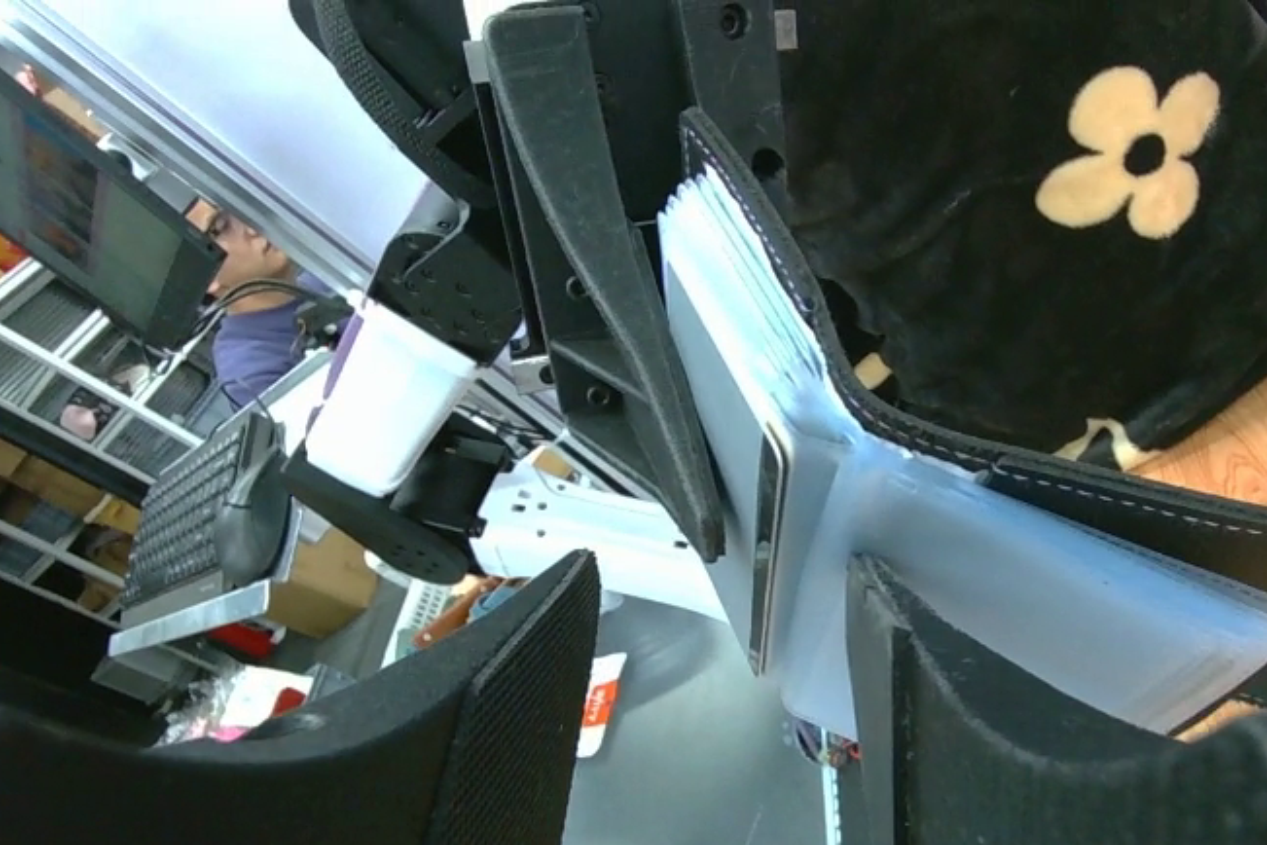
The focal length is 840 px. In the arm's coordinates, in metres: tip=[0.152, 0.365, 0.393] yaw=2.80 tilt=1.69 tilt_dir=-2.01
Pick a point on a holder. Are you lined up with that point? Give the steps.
Holder: at (1106, 497)
Where the gripper would land if it went straight down: (782, 622)
Error right in the image ≈ 0.062 m
Error up in the image ≈ -0.004 m
Image right, in the arm's axes = (cos(yaw), sin(yaw)) = (cos(2.80), sin(2.80)) = (-0.942, 0.335)
Image up, in the arm's axes = (-sin(yaw), cos(yaw)) = (-0.335, -0.942)
Move = error right × image right + error up × image up = 0.062 × (-0.942, 0.335) + (-0.004) × (-0.335, -0.942) = (-0.057, 0.025) m
Target = tip + move = (0.152, 0.365) + (-0.057, 0.025) = (0.095, 0.390) m
Distance to move = √((-0.057)² + 0.025²) = 0.062 m
Lined up (within 0.02 m)? 0.062 ≥ 0.02, so no
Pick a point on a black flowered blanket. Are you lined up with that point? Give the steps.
Black flowered blanket: at (1106, 174)
Where the gripper would land if it went straight down: (782, 622)
Error right in the image ≈ 0.115 m
Error up in the image ≈ 0.327 m
Image right, in the arm's axes = (cos(yaw), sin(yaw)) = (cos(2.80), sin(2.80)) = (-0.942, 0.335)
Image up, in the arm's axes = (-sin(yaw), cos(yaw)) = (-0.335, -0.942)
Move = error right × image right + error up × image up = 0.115 × (-0.942, 0.335) + 0.327 × (-0.335, -0.942) = (-0.218, -0.270) m
Target = tip + move = (0.152, 0.365) + (-0.218, -0.270) = (-0.066, 0.095) m
Distance to move = √((-0.218)² + (-0.270)²) = 0.347 m
Lined up (within 0.02 m)? 0.347 ≥ 0.02, so no
